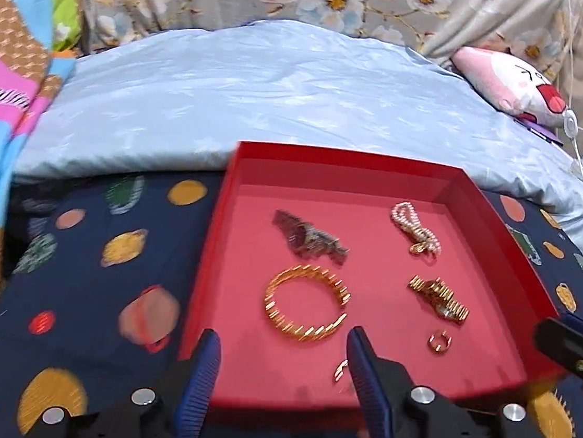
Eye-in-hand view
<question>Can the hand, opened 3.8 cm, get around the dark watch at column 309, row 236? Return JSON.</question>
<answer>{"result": true}</answer>
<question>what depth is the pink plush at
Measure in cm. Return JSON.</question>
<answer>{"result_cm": 68.0}</answer>
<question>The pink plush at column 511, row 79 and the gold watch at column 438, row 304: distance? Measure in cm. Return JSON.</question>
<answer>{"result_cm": 92.2}</answer>
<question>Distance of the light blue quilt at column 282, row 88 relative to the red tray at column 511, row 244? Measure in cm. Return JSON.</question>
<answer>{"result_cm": 40.1}</answer>
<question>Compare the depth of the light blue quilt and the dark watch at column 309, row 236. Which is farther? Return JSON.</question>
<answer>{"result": "light blue quilt"}</answer>
